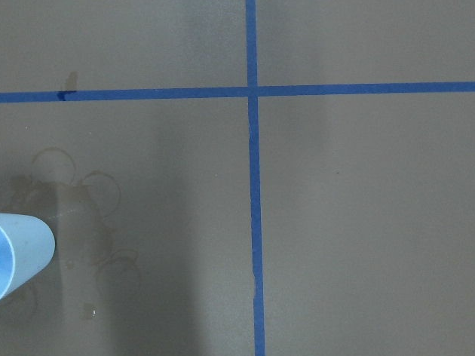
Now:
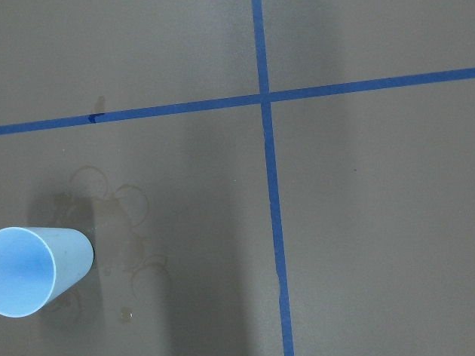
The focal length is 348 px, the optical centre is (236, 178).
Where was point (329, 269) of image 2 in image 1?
[305, 270]
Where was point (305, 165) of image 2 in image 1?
[289, 164]
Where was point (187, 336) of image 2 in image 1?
[154, 335]
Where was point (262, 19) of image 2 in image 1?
[254, 9]
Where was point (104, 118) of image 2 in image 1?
[75, 97]
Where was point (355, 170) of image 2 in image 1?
[337, 173]
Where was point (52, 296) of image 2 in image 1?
[9, 290]
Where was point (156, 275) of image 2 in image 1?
[124, 270]
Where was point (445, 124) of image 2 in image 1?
[426, 133]
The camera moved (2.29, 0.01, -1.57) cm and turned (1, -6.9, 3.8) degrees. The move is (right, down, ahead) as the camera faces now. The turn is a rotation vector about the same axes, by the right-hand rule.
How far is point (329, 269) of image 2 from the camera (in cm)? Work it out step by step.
In image 1: (305, 270)
Lens distortion: small
Without the rotation = (305, 270) rotated by (-1, 6.9, -3.8) degrees = (357, 273)
Parallax in x = 357 - 329 = 28 px
Pixels from centre = 357 - 236 = 121 px
Depth = (focal length · move right - pixels from centre · move ahead) / parallax = (348 · 2.29 - 121 · (-1.57)) / 28 = (796.92 - (-189.97)) / 28 = 986.89 / 28 = 35.2 cm
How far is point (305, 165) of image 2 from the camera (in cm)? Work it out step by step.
In image 1: (289, 164)
Lens distortion: small
Without the rotation = (289, 164) rotated by (-1, 6.9, -3.8) degrees = (332, 165)
Parallax in x = 332 - 305 = 27 px
Pixels from centre = 332 - 236 = 96 px
Depth = (focal length · move right - pixels from centre · move ahead) / parallax = (348 · 2.29 - 96 · (-1.57)) / 27 = (796.92 - (-150.72)) / 27 = 947.64 / 27 = 35.1 cm
